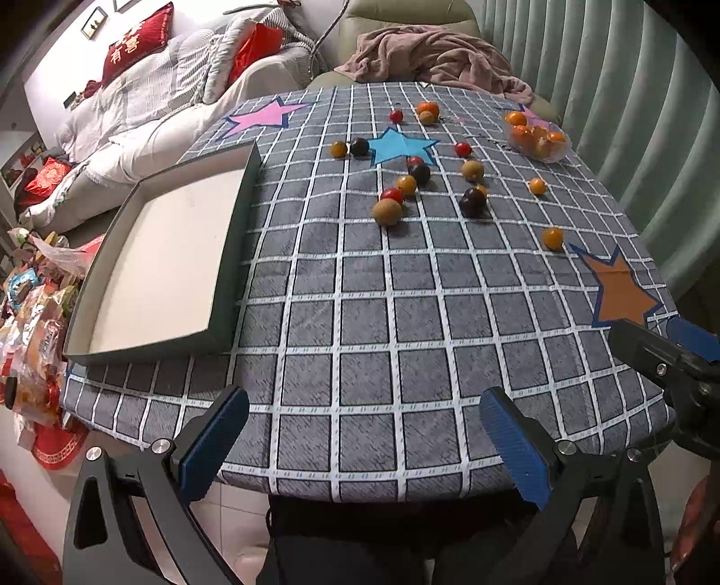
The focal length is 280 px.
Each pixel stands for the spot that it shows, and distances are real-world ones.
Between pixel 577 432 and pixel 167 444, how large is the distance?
23.4 cm

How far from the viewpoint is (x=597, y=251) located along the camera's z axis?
0.760ft

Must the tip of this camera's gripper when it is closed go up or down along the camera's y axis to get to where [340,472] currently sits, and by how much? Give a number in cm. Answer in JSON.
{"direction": "down", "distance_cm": 6.4}

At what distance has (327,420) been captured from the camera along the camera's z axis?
0.538ft

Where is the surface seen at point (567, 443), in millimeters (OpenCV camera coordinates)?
(64, 42, 62)

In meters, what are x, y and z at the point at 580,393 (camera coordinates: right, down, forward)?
(0.166, 0.066, 0.157)

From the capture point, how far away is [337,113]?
416mm

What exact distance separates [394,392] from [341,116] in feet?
1.518

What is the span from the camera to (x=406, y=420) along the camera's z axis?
16.2 cm

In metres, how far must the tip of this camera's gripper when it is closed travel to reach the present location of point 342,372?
0.053

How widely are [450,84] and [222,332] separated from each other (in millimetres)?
1045

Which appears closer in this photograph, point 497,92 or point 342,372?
point 342,372

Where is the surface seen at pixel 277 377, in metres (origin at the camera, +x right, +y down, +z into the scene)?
(-0.059, 0.048, 0.180)

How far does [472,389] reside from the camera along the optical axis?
170 millimetres

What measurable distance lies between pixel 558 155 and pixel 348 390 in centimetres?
45.0

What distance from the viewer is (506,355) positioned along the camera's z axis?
18.1 centimetres

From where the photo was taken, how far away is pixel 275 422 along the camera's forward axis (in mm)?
163

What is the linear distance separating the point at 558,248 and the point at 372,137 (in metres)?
0.291

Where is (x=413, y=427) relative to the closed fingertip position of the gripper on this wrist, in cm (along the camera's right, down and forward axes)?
(3.1, 4.0, 2.9)

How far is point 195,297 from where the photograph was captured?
0.705ft

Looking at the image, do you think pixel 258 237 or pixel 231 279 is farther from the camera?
pixel 258 237

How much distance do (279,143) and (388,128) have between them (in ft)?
0.563

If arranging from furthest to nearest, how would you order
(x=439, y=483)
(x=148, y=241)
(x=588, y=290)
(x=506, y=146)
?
(x=506, y=146)
(x=148, y=241)
(x=588, y=290)
(x=439, y=483)

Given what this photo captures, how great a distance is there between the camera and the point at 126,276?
23.6cm

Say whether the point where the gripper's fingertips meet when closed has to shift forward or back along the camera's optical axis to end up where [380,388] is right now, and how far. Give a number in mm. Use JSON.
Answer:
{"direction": "forward", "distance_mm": 44}

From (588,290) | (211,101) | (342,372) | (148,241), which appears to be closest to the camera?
(342,372)

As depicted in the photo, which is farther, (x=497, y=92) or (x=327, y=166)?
(x=497, y=92)
